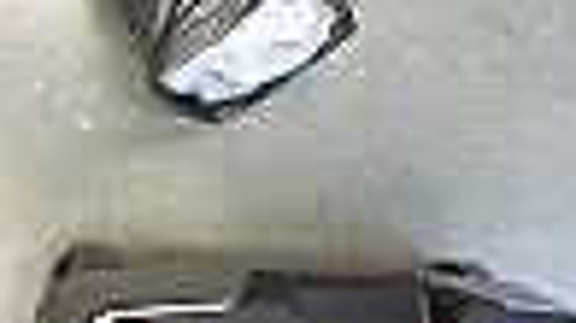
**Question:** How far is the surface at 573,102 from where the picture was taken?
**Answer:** 117.7 cm

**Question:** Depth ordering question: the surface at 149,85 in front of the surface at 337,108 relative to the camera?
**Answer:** Yes

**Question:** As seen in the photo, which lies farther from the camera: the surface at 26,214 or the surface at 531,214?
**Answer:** The surface at 531,214

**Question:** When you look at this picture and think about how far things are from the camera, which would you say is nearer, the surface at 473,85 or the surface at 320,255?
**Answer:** The surface at 320,255

